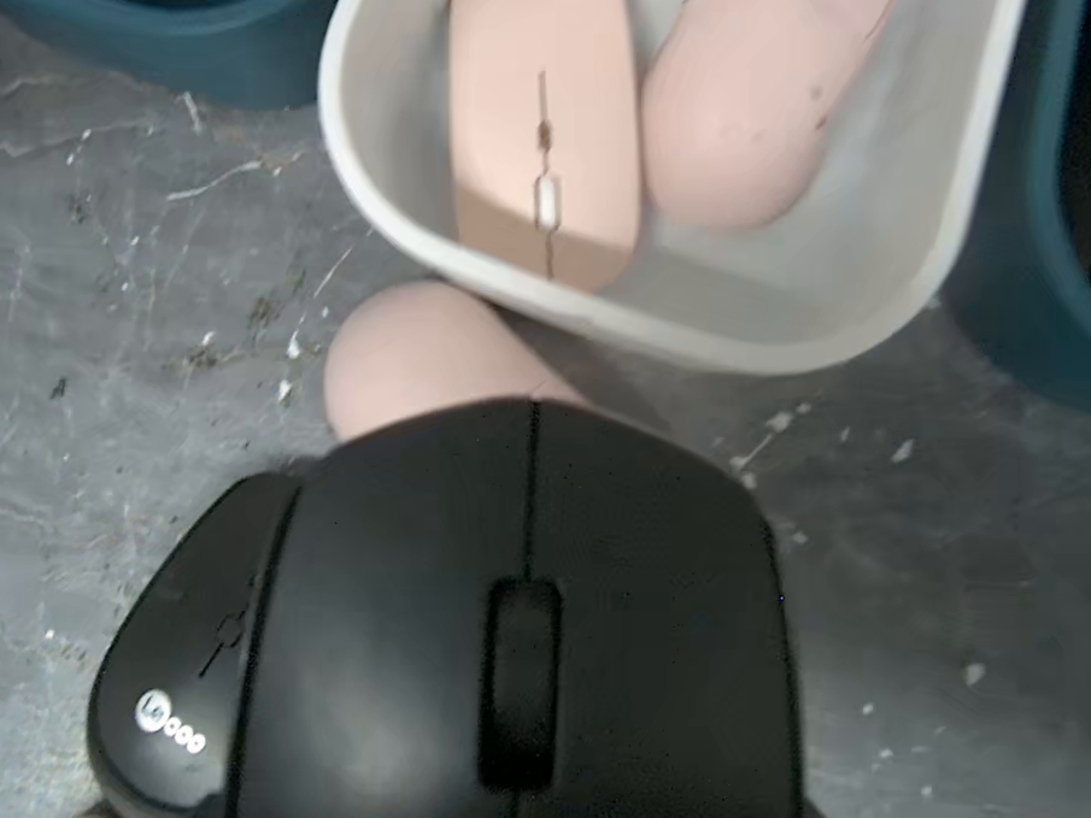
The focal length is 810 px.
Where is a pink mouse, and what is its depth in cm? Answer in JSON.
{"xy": [791, 0], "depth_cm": 22.7}
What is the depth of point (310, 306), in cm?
26.0
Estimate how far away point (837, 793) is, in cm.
22.9
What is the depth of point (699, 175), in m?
0.23
